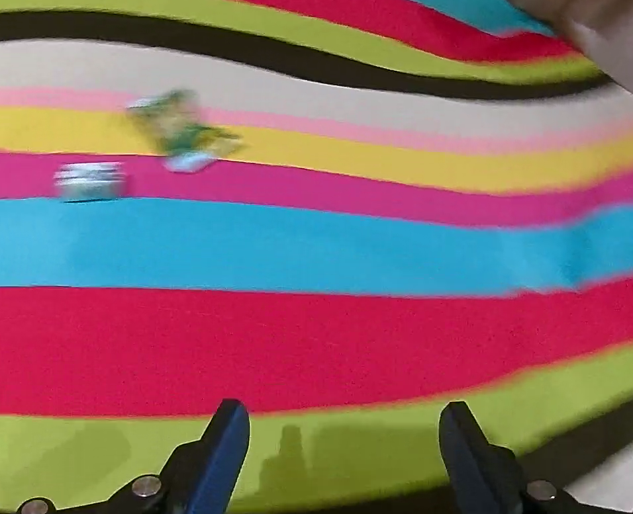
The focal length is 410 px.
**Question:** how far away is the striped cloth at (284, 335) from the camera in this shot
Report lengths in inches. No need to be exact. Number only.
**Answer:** 8

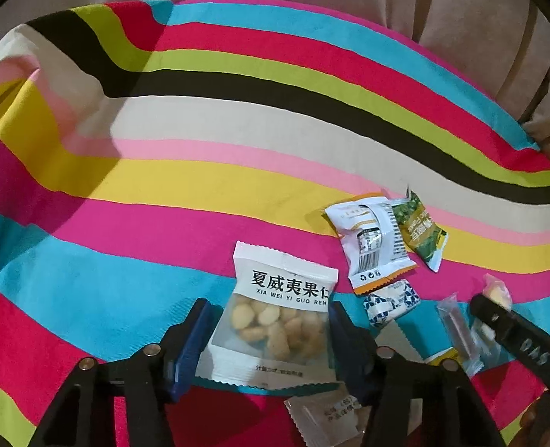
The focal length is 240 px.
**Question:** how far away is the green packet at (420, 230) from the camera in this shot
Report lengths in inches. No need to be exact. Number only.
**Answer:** 7

